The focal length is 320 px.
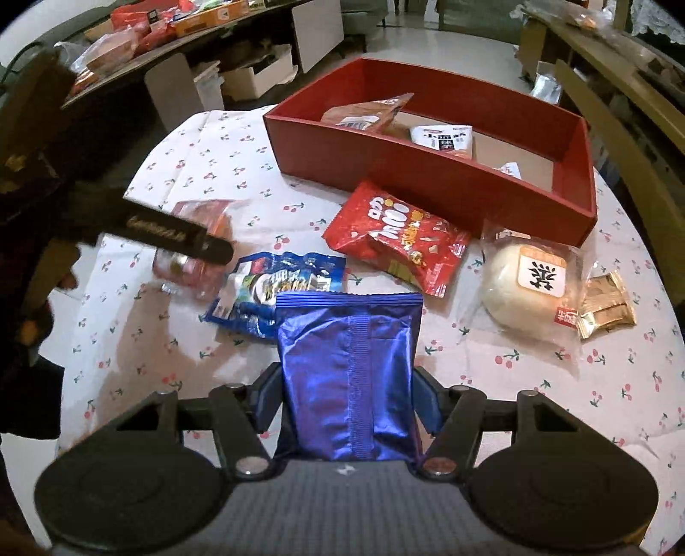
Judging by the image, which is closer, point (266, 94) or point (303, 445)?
point (303, 445)

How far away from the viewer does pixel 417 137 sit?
29.3 centimetres

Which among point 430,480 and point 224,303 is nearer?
point 430,480

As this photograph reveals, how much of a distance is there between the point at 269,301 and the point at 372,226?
9.9 centimetres

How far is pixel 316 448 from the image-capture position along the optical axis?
0.119m

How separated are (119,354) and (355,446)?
0.220 m

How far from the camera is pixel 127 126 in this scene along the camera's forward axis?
46.9cm

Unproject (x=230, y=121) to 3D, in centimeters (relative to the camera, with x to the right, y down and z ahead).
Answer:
(-16.2, -25.2, 38.4)

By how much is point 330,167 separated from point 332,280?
0.381 ft

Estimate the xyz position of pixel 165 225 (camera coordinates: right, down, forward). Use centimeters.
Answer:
(-8.5, -3.5, 13.2)

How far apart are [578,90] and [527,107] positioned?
0.388 metres

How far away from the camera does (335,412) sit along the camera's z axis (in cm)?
12.4

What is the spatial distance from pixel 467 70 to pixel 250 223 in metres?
1.509

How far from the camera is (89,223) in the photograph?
10.5 centimetres

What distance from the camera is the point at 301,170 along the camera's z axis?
295 millimetres

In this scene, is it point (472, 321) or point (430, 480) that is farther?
point (472, 321)

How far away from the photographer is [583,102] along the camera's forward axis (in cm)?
40.8

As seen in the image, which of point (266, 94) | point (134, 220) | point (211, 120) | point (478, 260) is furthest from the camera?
point (266, 94)

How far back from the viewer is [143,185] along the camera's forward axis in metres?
0.325

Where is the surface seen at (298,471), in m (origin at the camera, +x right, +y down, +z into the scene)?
(-0.009, 0.033, 0.055)

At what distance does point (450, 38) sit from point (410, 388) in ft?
7.963

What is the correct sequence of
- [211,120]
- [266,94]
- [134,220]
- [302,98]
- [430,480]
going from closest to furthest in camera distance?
[430,480] < [134,220] < [302,98] < [211,120] < [266,94]

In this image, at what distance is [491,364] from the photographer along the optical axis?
0.195 metres
